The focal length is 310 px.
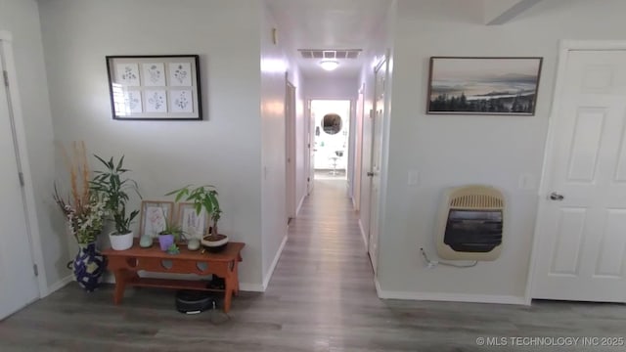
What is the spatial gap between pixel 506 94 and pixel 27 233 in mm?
3862

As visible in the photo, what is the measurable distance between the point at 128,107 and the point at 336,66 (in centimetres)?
329

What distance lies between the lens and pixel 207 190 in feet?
8.48

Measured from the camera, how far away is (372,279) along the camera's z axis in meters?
2.93

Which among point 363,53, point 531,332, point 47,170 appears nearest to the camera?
point 531,332

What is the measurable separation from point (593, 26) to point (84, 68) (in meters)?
3.90

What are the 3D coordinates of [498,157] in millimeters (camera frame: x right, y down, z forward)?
(1432, -140, 2369)

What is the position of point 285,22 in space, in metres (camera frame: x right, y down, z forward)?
(-0.27, -1.48, 2.95)

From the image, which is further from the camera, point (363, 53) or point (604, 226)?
point (363, 53)

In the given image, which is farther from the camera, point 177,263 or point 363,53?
point 363,53

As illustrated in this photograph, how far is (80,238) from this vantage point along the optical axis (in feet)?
8.22

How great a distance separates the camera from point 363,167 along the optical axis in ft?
14.6

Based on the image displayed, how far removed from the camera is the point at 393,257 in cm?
254

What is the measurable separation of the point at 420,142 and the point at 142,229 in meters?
2.44

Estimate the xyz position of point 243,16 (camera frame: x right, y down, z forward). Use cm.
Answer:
(-54, -123, 235)

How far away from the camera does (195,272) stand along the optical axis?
236 centimetres

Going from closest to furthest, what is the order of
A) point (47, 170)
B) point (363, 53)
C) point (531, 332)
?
point (531, 332), point (47, 170), point (363, 53)

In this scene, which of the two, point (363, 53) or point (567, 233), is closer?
point (567, 233)

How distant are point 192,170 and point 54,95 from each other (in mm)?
1339

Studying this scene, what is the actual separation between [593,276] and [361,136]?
3065 millimetres

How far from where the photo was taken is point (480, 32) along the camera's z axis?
2.25 m

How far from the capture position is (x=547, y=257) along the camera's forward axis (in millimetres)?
2480

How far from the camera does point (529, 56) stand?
2244 millimetres
